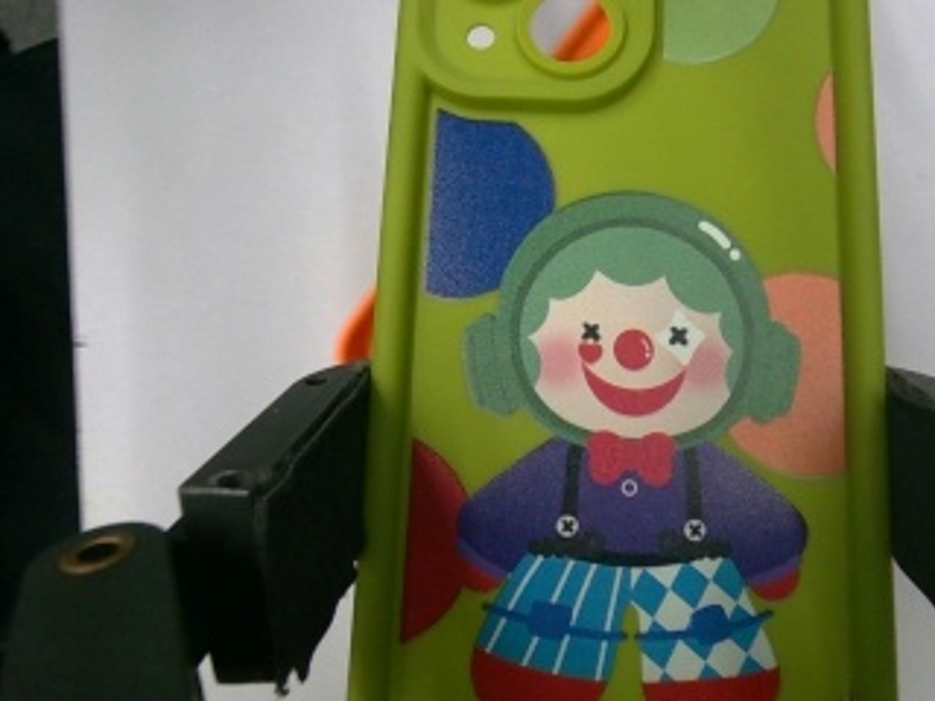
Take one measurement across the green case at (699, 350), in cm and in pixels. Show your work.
Real span: about 6.3 cm
Edges: (375, 350), (880, 350)
Apparent span = 880 - 375 = 505 px
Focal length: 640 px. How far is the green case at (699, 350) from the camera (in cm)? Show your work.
Depth = focal length * real span / apparent span = 640 * 6.3 / 505 = 8.0 cm
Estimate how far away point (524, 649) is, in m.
0.07
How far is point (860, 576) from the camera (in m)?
0.07
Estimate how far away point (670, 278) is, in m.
0.08
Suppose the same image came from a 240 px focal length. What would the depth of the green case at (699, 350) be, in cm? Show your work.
Depth = focal length * real span / apparent span = 240 * 6.3 / 505 = 3.0 cm
